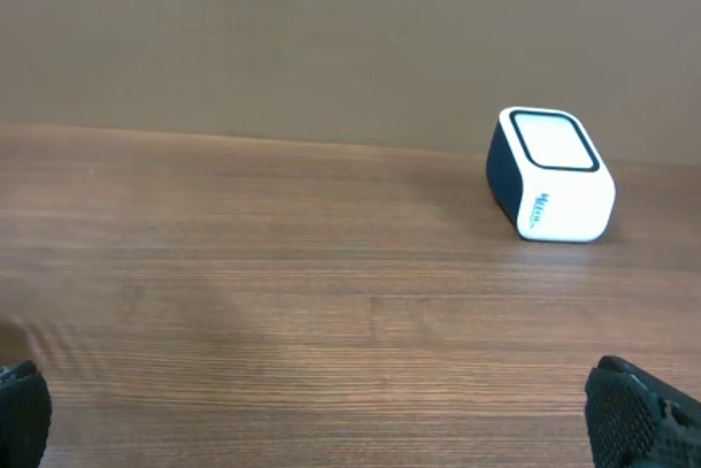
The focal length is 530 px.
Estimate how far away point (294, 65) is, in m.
0.58
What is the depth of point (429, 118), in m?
0.62
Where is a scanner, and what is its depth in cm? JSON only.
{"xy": [550, 175], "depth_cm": 46.3}
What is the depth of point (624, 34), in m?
0.58
